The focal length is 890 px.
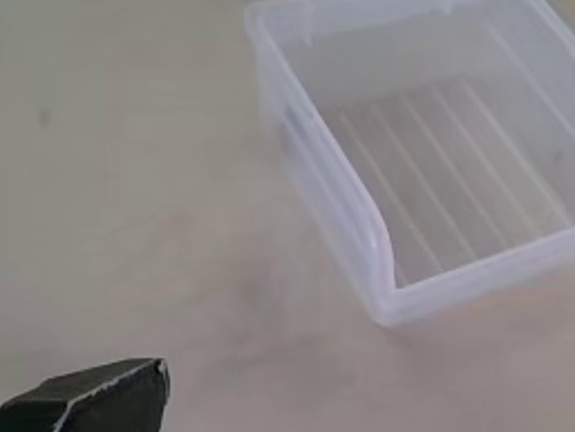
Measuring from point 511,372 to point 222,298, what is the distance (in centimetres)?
9.3

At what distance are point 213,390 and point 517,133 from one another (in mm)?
153

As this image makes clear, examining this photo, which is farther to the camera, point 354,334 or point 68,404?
point 354,334

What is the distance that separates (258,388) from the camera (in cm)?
25.8

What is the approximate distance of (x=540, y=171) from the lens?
318 millimetres

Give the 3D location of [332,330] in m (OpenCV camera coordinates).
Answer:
(0.014, 0.035, 0.273)

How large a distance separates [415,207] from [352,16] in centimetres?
6.6

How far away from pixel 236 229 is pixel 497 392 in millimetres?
100

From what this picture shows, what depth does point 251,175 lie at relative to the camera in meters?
0.310

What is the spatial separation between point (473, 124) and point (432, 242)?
6.0 cm

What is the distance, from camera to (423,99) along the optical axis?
0.333 metres

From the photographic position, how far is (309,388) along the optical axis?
26.0 cm

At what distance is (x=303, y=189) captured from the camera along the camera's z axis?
297 millimetres

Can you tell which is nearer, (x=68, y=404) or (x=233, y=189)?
(x=68, y=404)

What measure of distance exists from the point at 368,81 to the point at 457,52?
0.038 metres

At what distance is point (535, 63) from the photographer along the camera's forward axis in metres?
0.324

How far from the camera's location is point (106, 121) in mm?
317

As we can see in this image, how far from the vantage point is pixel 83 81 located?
1.075 ft

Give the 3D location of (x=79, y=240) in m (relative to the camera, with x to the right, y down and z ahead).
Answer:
(-0.065, 0.008, 0.285)

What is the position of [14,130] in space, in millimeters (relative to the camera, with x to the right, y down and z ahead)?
(-91, -28, 311)
